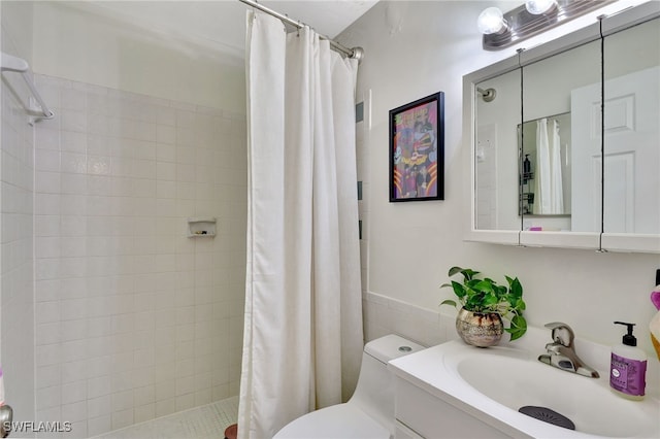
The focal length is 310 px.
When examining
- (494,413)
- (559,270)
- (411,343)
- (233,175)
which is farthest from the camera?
(233,175)

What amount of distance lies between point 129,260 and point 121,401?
0.84 m

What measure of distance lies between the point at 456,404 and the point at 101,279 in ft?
6.32

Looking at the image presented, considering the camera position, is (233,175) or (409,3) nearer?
(409,3)

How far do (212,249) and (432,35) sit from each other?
5.93ft

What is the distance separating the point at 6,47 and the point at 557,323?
7.16 feet

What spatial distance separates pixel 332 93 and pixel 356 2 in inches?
19.8

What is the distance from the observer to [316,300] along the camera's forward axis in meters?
1.59

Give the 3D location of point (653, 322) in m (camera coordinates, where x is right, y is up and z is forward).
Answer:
(0.77, -0.24, 0.74)

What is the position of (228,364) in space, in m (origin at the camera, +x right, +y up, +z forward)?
(-0.72, -1.03, 2.20)

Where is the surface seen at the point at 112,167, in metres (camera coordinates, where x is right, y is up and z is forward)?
(-1.28, 0.31, 1.82)

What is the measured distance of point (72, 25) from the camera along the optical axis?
1.71m

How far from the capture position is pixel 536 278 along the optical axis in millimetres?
1062

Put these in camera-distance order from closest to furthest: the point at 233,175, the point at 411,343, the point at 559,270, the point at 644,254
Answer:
the point at 644,254 → the point at 559,270 → the point at 411,343 → the point at 233,175

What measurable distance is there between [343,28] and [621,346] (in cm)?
203

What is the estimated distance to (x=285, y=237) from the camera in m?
1.54

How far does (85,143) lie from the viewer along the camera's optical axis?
1.75 m

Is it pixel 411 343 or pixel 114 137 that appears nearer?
pixel 411 343

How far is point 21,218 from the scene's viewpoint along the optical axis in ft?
4.55

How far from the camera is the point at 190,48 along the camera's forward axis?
2059 mm

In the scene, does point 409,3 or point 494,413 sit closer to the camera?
point 494,413

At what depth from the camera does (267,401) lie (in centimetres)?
142

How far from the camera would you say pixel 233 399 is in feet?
7.20
